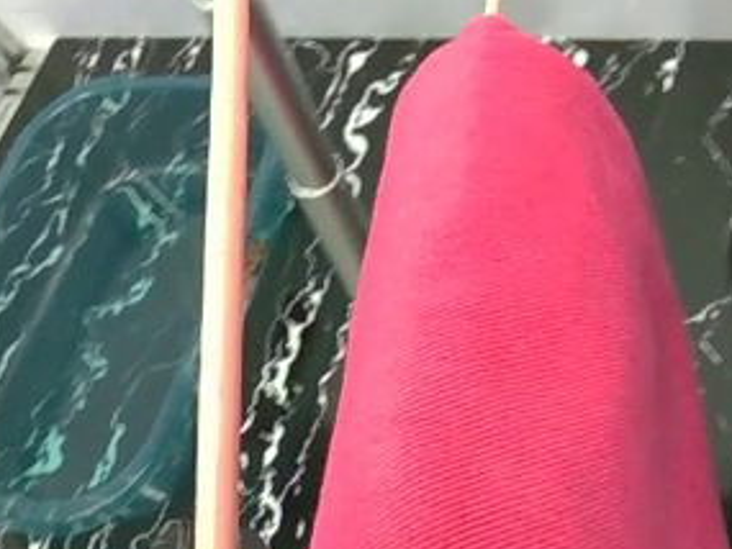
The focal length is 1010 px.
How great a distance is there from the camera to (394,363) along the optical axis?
0.211 m

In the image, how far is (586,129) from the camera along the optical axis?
0.262 meters

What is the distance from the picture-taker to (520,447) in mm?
196

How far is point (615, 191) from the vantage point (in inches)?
10.18

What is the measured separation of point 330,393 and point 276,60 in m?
0.336

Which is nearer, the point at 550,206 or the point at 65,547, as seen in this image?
the point at 550,206

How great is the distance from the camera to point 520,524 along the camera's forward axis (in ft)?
0.608

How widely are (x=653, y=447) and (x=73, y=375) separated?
628 mm

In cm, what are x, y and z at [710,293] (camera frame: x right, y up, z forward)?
(20.6, -1.4, 64.7)

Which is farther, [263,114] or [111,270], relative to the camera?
[111,270]

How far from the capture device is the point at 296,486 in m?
0.657

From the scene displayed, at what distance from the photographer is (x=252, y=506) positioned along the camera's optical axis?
659 mm

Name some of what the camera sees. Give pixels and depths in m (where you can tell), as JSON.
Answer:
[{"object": "teal tub", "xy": [62, 327], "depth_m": 0.800}, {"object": "magenta-pink trousers", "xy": [522, 432], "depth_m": 0.198}, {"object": "pink hanger", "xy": [219, 301]}]

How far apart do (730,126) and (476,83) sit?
498mm

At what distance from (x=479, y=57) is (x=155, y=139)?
652 millimetres

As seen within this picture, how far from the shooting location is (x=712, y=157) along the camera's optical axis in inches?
27.59

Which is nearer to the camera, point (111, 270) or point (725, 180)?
point (725, 180)

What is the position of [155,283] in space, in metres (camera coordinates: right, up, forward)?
(-0.168, -0.007, 0.796)
